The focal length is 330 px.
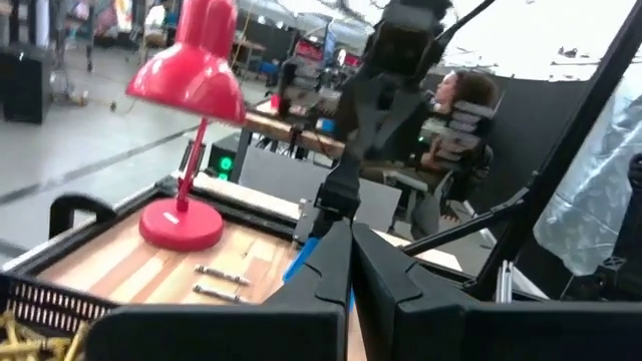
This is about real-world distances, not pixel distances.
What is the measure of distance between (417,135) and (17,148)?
3.12m

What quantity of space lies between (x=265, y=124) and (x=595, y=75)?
137.2cm

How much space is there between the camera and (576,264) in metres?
2.27

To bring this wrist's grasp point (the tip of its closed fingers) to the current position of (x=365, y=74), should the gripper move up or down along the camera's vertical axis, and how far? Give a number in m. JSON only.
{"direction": "up", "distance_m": 0.112}

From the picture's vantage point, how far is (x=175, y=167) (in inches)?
113.38

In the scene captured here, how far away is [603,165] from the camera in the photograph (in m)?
2.26

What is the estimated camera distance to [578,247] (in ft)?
7.51

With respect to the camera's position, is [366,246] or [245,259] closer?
[366,246]

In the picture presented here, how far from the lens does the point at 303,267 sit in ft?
0.24

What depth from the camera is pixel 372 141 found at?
0.23m

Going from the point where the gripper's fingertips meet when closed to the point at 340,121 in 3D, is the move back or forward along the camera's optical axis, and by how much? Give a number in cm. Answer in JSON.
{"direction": "forward", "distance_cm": 17.9}

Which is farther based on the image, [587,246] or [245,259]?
[587,246]

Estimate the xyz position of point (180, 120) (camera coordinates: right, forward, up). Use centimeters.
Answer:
(-183.4, 414.7, 79.9)

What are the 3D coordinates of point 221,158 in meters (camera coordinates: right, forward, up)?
(-0.684, 2.179, 0.162)

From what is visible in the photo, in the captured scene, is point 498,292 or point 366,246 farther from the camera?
point 498,292

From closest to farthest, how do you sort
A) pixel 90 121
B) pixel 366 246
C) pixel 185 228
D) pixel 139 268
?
pixel 366 246
pixel 139 268
pixel 185 228
pixel 90 121

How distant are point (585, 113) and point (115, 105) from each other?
4.55 m

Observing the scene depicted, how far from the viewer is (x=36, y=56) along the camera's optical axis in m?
2.70

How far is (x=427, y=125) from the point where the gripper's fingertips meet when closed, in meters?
0.21

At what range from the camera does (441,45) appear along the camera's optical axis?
0.28 m

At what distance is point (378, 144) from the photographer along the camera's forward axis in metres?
0.24

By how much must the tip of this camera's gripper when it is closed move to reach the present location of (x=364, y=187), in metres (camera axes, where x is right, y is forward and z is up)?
(0.207, 1.593, -0.001)

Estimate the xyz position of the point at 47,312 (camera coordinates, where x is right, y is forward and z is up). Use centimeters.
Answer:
(-31.0, 36.1, -14.5)

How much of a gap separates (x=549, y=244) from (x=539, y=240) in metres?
0.11

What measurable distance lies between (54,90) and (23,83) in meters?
0.86

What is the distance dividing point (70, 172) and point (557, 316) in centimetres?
288.0

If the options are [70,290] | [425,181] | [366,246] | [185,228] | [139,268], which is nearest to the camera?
[366,246]
